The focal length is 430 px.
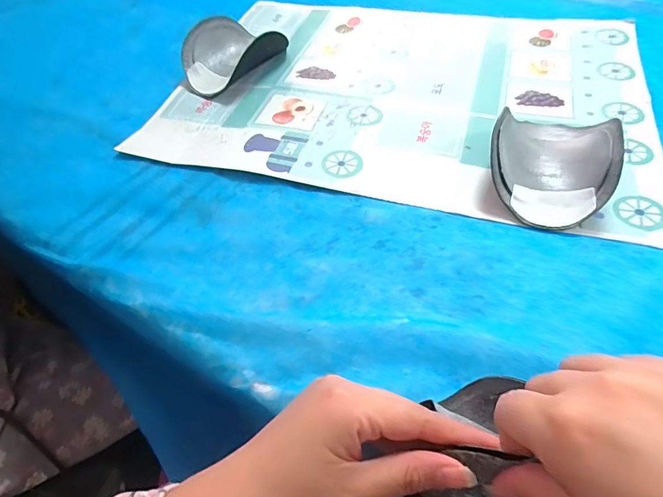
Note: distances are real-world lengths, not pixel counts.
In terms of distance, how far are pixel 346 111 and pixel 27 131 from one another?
1.190ft

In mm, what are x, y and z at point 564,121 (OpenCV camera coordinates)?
(238, -129, 439)

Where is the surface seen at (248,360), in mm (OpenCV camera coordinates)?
(-58, 78, 298)

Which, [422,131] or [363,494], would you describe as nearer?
[363,494]

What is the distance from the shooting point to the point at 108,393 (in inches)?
20.57

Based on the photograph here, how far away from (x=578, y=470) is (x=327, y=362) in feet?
0.577

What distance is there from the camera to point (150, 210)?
1.335ft

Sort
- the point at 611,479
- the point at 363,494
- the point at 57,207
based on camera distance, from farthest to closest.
the point at 57,207, the point at 363,494, the point at 611,479

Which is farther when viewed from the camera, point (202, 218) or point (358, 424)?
point (202, 218)

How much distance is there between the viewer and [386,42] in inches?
22.55

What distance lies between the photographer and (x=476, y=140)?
0.434 metres

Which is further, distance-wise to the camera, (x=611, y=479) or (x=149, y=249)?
(x=149, y=249)

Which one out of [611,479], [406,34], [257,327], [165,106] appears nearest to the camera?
[611,479]

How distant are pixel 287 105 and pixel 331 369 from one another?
12.41 inches

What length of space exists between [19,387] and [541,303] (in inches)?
22.76

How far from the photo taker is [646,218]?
1.158ft

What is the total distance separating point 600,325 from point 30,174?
54.1 cm

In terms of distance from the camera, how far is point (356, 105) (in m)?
0.481

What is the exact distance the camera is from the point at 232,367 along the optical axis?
0.298m

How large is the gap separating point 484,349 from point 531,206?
0.484 ft

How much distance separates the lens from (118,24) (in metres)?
0.672

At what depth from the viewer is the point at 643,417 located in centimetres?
13.4

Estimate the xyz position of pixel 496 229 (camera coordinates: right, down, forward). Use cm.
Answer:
(14.0, -1.6, 36.4)
